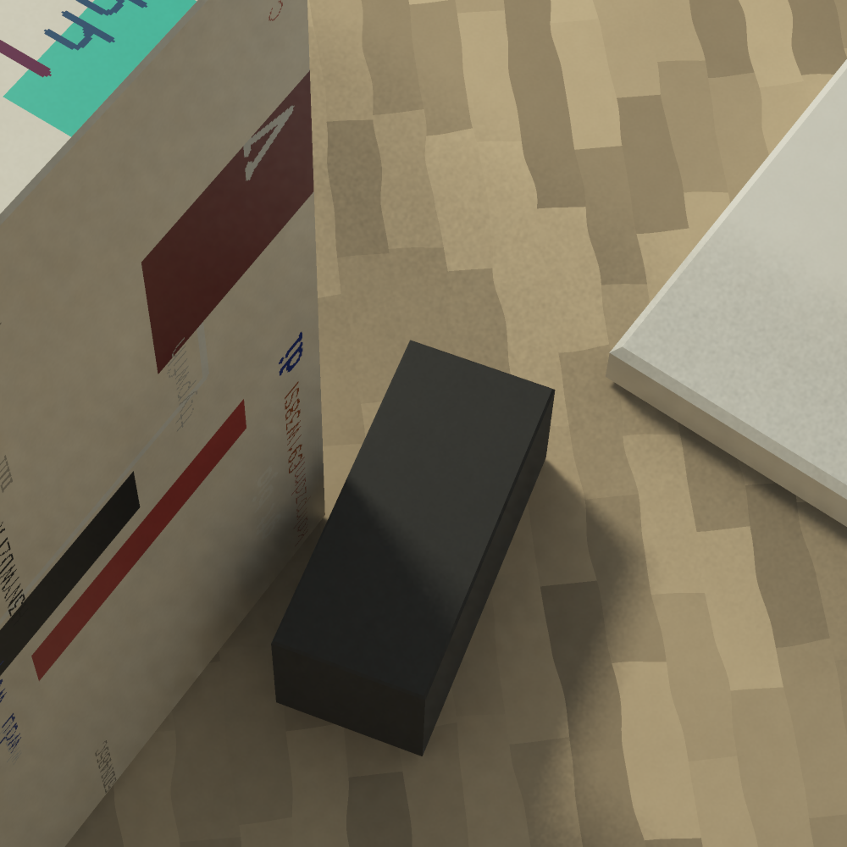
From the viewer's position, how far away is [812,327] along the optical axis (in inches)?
22.17

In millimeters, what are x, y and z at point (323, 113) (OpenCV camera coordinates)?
(-25, -78, 609)

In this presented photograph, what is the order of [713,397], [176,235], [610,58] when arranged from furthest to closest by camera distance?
[610,58] → [713,397] → [176,235]

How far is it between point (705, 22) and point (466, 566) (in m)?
0.19

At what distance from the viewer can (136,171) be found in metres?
0.37

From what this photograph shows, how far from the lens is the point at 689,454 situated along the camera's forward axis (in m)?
0.56

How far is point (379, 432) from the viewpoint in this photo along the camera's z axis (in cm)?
52.7

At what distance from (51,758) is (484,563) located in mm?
102

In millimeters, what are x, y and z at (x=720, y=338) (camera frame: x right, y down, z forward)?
(69, -20, 561)

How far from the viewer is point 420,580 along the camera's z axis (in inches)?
20.09

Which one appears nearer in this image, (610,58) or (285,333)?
(285,333)

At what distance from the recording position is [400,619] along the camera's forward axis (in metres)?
0.51

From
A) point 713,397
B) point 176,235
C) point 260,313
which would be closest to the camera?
point 176,235

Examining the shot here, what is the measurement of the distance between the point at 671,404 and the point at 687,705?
72 mm

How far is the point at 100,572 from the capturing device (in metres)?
0.45

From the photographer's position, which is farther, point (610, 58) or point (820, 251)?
point (610, 58)

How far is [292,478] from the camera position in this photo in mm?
518

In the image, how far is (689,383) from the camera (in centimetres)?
55.5

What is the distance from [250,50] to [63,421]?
0.07m

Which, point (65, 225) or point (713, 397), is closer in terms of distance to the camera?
point (65, 225)

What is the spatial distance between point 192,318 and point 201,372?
0.02 metres

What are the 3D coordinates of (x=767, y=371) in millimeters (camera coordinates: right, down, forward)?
(79, -12, 557)

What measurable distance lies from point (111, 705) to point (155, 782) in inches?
1.43
